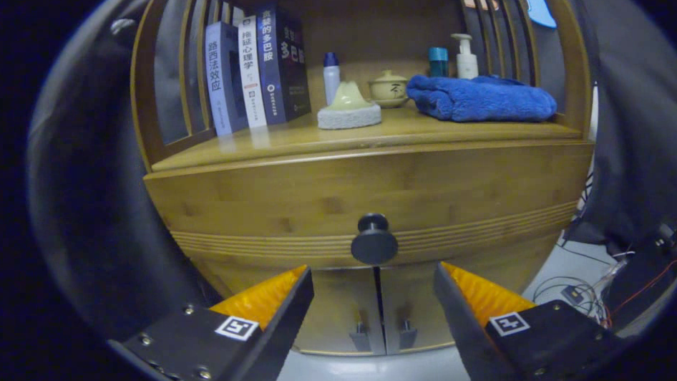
For the log: distance between the teal-capped container near (439, 62) and the folded blue towel near (480, 99)? Tell me briefly. Answer: Estimated: 245 mm.
I'd like the distance from the camera to the blue cap near (331, 59). Tell me briefly. Answer: 379 mm, roughly.
Estimate how far from the lens the small cream lidded pot near (388, 89) is. Tell me briefly. Answer: Estimated at 374 mm.
How much distance separates the camera from the spot at pixel (265, 155)? Tell me briefly. Answer: That's 204 mm.
please estimate depth for the folded blue towel near (480, 99)
Tell me briefly. Answer: It's 197 mm away.
